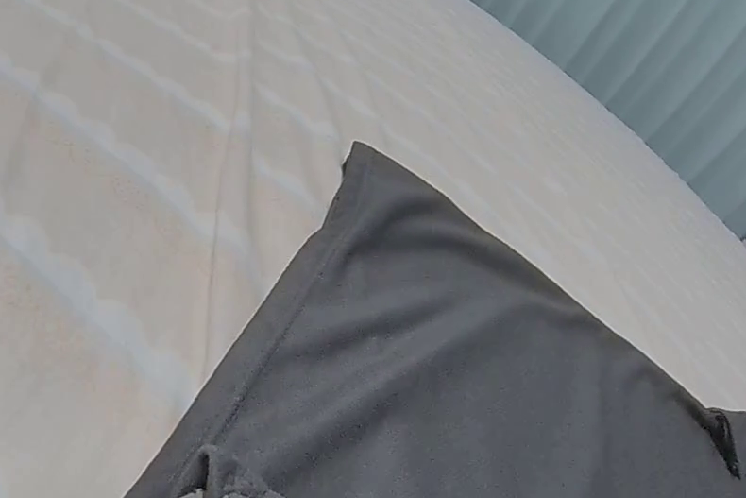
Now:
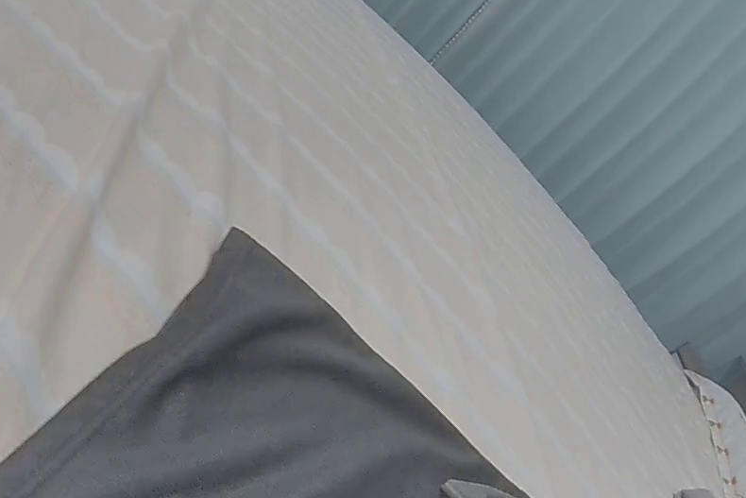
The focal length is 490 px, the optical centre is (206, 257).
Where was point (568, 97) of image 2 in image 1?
[596, 2]
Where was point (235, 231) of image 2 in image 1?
[357, 144]
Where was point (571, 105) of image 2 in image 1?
[600, 9]
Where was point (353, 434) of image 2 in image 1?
[483, 290]
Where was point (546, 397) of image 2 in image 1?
[626, 269]
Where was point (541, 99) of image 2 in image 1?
[569, 9]
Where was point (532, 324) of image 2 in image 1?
[602, 210]
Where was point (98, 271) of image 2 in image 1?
[266, 186]
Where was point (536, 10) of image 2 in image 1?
out of view
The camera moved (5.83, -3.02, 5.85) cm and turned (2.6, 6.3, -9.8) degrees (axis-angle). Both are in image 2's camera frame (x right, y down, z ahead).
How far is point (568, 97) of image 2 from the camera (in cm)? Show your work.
Same point in image 1: (596, 2)
Lens distortion: too large to triangulate
Depth ≈ 121.8 cm
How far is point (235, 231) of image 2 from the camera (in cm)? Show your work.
Same point in image 1: (357, 144)
Lens distortion: small
Without the rotation = (357, 144) rotated by (-2.6, -6.3, 9.8) degrees = (313, 192)
Parallax in x = 313 − 235 = 78 px
Pixels from centre = 313 − 206 = 107 px
Depth = (focal length × move right − pixels from centre × move ahead) ÷ parallax = (490 × 5.83 − 107 × 5.85) ÷ 78 = (2856.7 − 625.95) ÷ 78 = 2230.75 ÷ 78 = 28.6 cm
